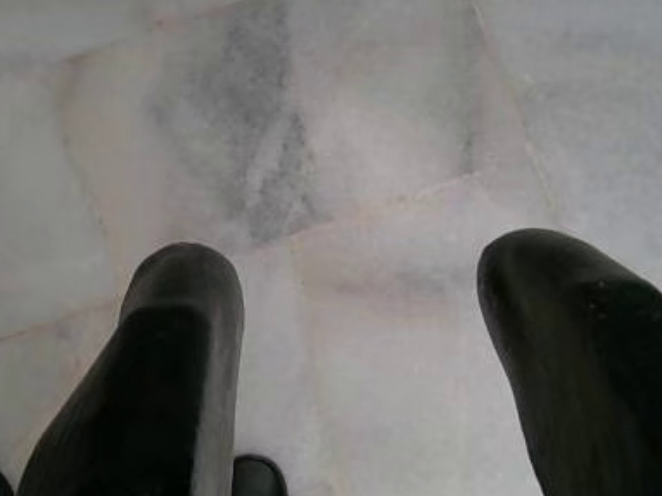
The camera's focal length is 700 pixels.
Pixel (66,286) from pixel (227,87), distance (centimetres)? about 25.2 cm
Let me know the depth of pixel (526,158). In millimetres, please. about 698 mm
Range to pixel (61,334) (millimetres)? about 651 mm
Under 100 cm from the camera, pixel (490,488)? yes
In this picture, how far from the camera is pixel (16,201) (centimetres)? about 66.9 cm
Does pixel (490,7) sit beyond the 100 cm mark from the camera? no
